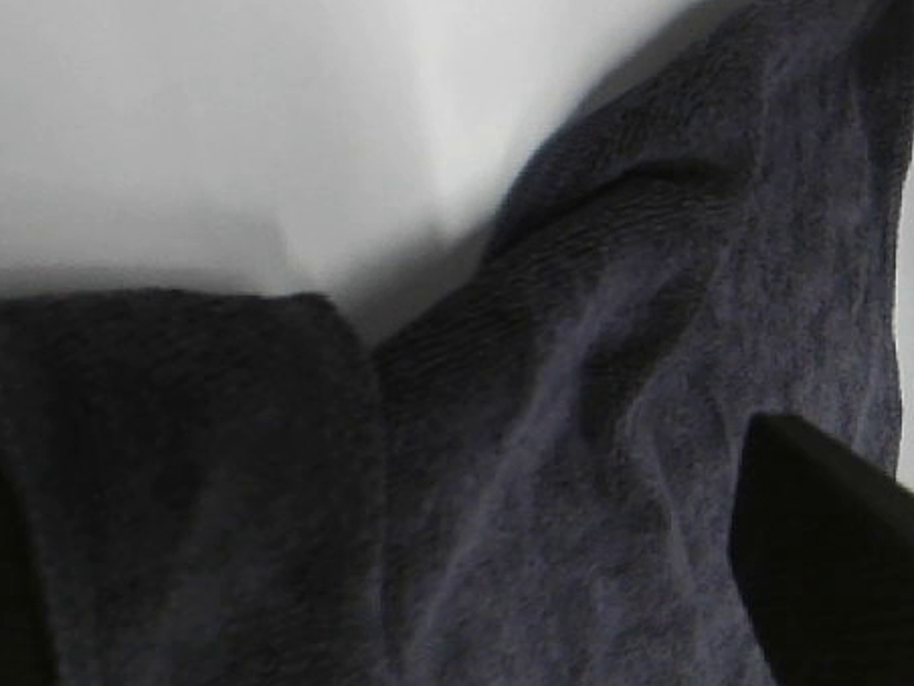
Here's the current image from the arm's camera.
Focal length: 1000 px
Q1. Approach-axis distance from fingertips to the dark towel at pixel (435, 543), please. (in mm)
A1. Only counting the approach direction, the dark towel at pixel (435, 543) is forward of the fingertip plane by 28 millimetres.

